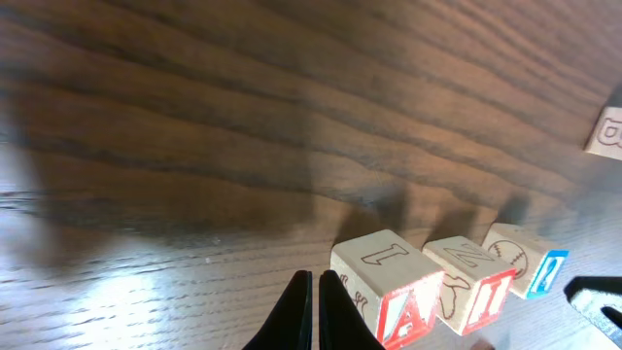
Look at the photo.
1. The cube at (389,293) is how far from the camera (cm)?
9.8 cm
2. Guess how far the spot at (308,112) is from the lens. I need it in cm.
9.7 cm
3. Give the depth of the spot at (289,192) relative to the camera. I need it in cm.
10.4 cm
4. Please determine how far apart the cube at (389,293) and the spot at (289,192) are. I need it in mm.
45 mm
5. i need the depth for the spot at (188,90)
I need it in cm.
7.8 cm
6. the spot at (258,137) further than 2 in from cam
Yes
